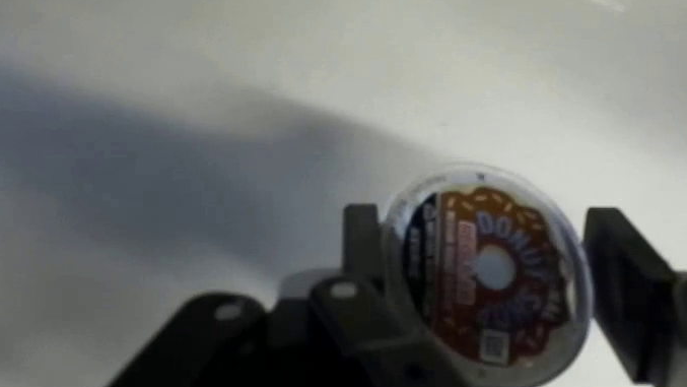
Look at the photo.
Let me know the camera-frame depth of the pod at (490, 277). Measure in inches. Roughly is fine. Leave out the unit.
6
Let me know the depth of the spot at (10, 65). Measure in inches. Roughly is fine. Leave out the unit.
9
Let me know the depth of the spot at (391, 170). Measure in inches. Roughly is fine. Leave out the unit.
10
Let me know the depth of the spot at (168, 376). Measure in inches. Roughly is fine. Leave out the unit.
4
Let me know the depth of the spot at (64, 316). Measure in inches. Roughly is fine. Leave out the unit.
8
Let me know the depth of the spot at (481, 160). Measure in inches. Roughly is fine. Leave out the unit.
10
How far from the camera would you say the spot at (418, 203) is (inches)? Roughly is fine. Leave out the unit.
7
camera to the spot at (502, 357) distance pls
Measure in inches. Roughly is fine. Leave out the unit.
6
